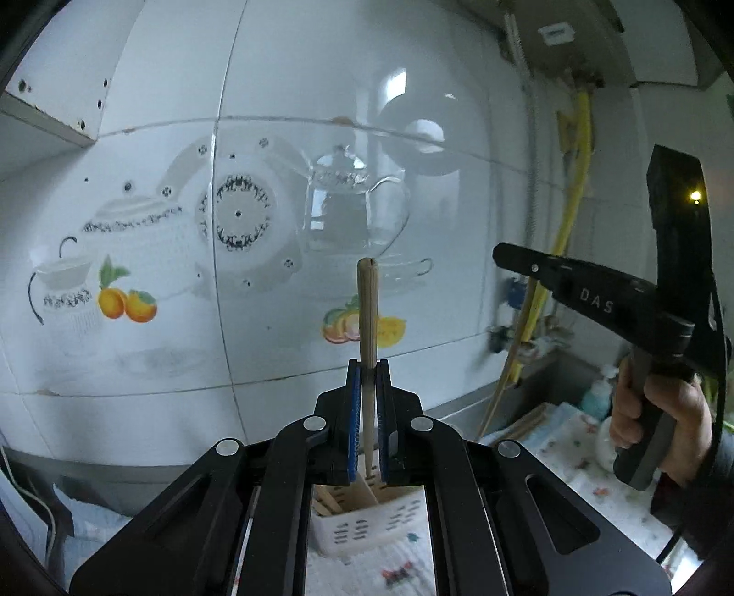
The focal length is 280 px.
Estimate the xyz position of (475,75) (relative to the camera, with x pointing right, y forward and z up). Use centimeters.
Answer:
(14.6, 28.1, 30.5)

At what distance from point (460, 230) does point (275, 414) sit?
30.7cm

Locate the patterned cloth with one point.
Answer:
(404,572)

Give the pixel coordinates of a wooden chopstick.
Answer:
(368,312)

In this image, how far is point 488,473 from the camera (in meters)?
0.062

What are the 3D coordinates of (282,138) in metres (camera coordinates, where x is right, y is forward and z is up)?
(-0.076, 0.213, 0.139)

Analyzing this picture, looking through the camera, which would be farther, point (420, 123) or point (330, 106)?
point (420, 123)

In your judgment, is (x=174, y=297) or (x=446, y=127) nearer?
(x=174, y=297)

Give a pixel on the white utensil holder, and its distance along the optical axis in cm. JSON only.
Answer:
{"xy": [367, 527], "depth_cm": 22.3}

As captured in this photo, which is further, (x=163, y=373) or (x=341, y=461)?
(x=163, y=373)

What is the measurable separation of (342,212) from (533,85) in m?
0.446

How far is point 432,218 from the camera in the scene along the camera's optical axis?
0.307 metres

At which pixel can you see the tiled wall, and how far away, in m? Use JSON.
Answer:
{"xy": [275, 114], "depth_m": 0.203}

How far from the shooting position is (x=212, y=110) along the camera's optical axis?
0.577ft

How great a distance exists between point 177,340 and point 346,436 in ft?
0.718

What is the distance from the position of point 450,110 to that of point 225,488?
0.380m

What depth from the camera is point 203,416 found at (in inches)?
9.55

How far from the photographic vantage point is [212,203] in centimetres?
20.2

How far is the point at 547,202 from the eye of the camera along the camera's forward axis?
1.345 feet

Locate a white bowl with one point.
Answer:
(605, 440)

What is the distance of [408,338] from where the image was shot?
336 mm

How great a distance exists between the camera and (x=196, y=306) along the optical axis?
21.7cm
